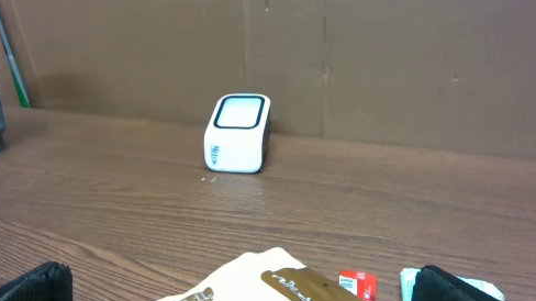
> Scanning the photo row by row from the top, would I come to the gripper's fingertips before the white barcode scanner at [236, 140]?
No.
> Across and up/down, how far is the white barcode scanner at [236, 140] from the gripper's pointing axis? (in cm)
It's 1.4 centimetres to the left and 13.2 centimetres down.
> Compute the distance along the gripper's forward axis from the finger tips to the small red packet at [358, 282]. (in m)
0.176 metres forward.
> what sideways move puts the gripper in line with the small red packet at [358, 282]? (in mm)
Just about 104 millimetres to the right.
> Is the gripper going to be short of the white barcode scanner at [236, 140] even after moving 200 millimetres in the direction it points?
Yes
